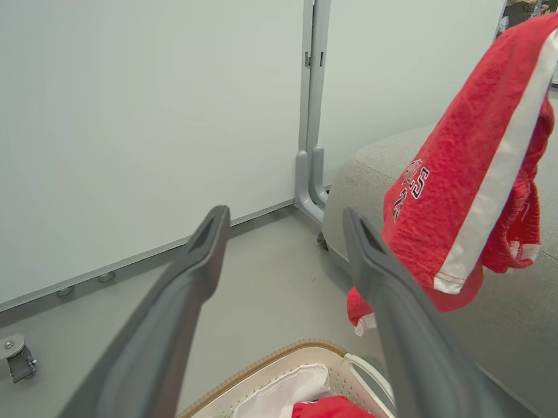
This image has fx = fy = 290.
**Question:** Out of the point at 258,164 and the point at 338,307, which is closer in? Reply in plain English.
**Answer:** Closer: the point at 338,307

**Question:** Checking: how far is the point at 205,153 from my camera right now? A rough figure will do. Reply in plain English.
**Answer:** 72cm.

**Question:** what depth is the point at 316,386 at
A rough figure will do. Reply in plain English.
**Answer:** Depth: 46cm.

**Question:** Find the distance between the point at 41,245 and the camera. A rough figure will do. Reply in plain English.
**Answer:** About 60cm.

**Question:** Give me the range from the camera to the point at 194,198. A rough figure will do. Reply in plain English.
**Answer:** Its depth is about 76cm.

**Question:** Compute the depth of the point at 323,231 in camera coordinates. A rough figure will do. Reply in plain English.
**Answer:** That's 71cm.

